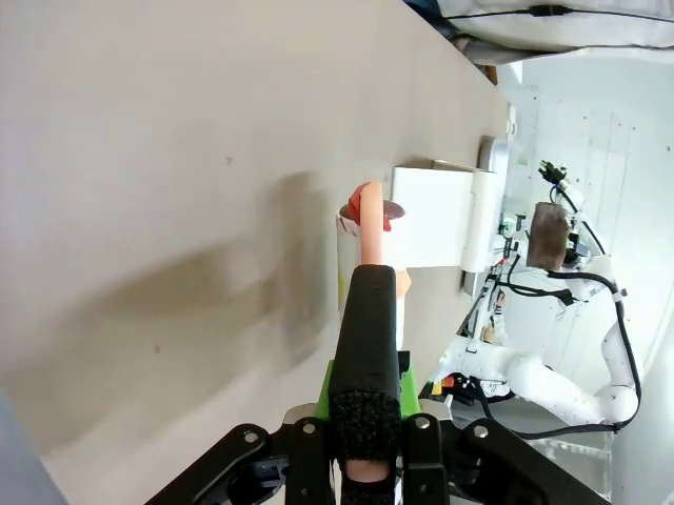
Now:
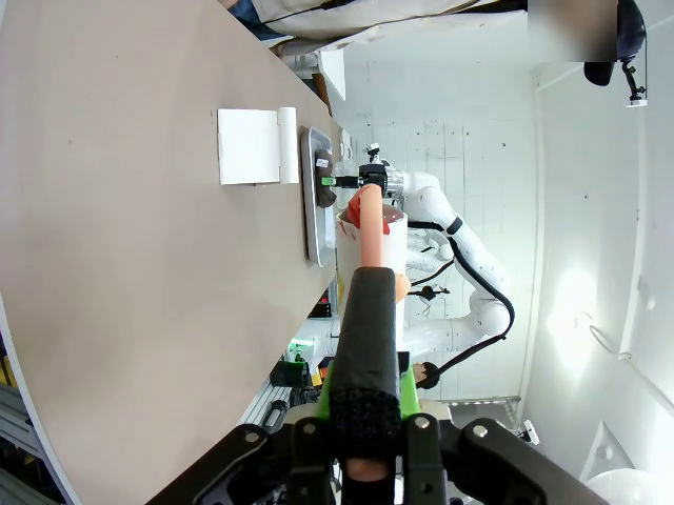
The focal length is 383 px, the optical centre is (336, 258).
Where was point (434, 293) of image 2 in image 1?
[572, 300]
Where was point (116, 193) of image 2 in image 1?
[238, 364]
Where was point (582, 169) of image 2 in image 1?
out of view
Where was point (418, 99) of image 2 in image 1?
[588, 81]
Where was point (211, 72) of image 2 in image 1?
[388, 112]
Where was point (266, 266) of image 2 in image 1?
[419, 326]
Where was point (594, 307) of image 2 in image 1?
out of view
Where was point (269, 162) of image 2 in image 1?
[451, 241]
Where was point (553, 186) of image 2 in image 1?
out of view
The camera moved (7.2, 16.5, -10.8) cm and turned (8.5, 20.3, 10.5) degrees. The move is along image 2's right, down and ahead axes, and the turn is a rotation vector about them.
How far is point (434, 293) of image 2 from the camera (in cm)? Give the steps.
In image 1: (572, 300)
Lens distortion: too large to triangulate
Depth ≈ 262.0 cm
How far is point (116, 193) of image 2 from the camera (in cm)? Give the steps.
In image 1: (238, 364)
Lens distortion: too large to triangulate
Depth ≈ 28.3 cm
